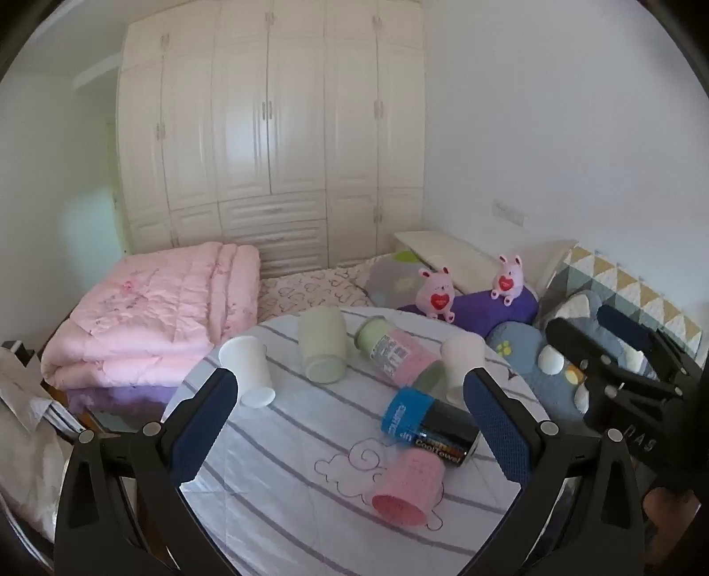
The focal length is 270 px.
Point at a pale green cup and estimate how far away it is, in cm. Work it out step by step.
Pixel: (321, 350)
Edge pixels: (299, 349), (348, 340)
Apparent size = √((348 - 299)² + (349 - 340)²) = 50 px
Physical size ≈ 7.3 cm
Distance = focal length · physical size / apparent size = 270 · 7.3 / 50 = 39.4 cm
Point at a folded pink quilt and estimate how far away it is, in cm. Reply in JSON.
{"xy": [151, 319], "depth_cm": 76.8}
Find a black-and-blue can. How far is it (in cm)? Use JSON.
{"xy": [432, 430], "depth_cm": 25.3}
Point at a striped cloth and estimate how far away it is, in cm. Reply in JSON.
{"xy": [284, 496], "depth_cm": 22.7}
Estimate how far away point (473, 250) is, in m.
1.572
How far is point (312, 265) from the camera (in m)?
2.142
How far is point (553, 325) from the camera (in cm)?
12.7
